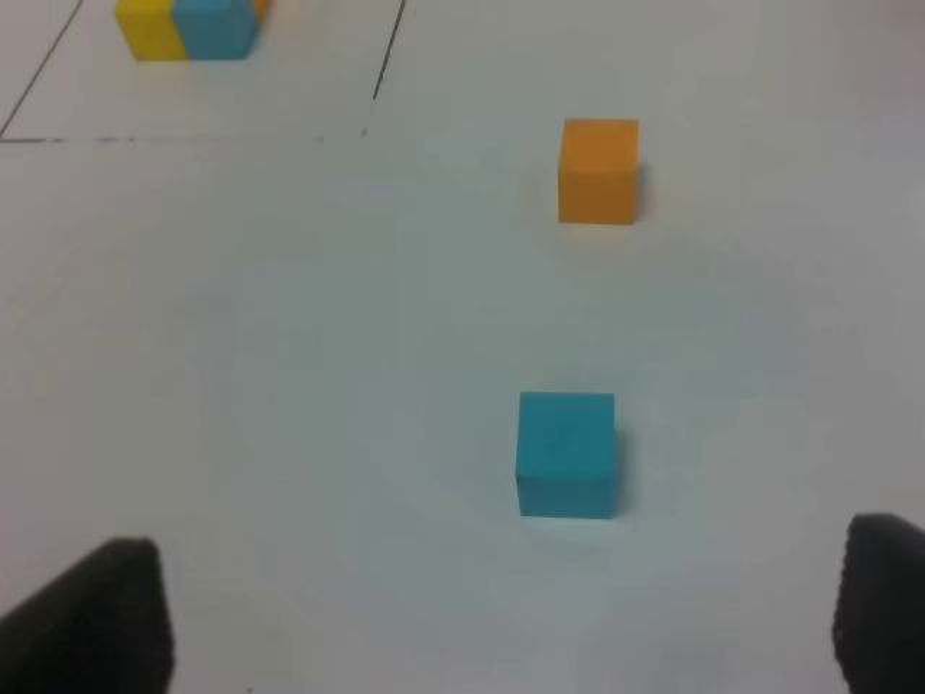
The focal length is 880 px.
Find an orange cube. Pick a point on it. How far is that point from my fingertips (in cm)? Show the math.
Where the fingertips would meet: pixel (483, 567), depth ~ 12.0 cm
Orange cube: pixel (600, 172), depth ~ 45.8 cm
Forward = object depth - fingertip depth = 45.8 - 12.0 = 33.8 cm
Right of the fingertips ~ 6.7 cm
Down from the fingertips ~ -12.1 cm
Straight-line distance = sqrt(forward**2 + right**2 + down**2) = sqrt(33.8**2 + 6.7**2 + (-12.1)**2) = 36.5 cm
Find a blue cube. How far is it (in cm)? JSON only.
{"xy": [564, 453], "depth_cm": 35.8}
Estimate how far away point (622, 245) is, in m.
0.480
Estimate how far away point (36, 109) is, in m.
0.583
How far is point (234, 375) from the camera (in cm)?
43.9
